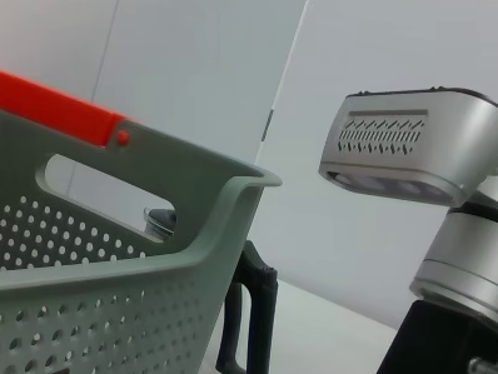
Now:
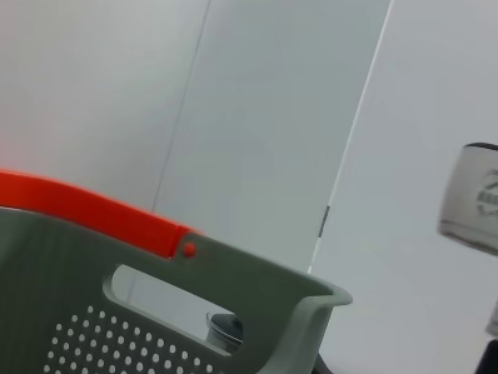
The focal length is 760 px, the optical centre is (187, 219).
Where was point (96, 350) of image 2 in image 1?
[30, 241]
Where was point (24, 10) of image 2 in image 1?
out of view
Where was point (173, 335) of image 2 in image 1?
[106, 224]
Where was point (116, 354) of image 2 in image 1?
[50, 244]
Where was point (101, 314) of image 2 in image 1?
[35, 204]
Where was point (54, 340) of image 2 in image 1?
out of view
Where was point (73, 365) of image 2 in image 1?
[6, 256]
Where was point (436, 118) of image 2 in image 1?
[380, 20]
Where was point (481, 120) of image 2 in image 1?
[424, 23]
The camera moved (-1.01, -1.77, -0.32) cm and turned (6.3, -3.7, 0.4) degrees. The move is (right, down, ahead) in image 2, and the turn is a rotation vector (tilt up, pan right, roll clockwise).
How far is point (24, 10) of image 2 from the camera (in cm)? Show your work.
Same point in image 1: out of view, so can't triangulate
Estimated depth ≈ 50.1 cm
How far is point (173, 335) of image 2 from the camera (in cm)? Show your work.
Same point in image 1: (106, 224)
Lens distortion: small
Corrected for the turn = (106, 224) rotated by (-6.3, 3.7, -0.4) degrees = (155, 308)
Disparity in y = 308 − 335 = -27 px
Pixels from centre = 308 − 219 = 89 px
Depth = (focal length × move down − pixels from centre × move ahead) ÷ disparity = (760 × (-1.77) − 89 × (-0.32)) ÷ (-27) = (-1345.2 − (-28.48)) ÷ (-27) = -1316.72 ÷ (-27) = 48.8 cm
